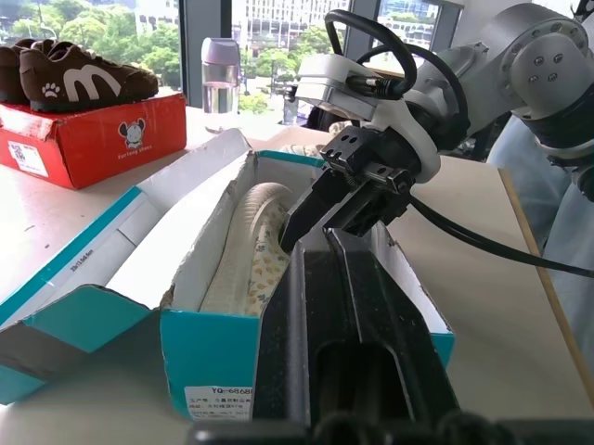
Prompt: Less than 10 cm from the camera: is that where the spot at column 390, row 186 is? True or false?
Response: false

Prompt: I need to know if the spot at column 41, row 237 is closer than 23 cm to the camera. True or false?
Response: false

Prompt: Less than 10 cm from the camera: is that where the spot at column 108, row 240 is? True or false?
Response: false

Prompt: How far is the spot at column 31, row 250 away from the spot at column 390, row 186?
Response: 30.4 cm

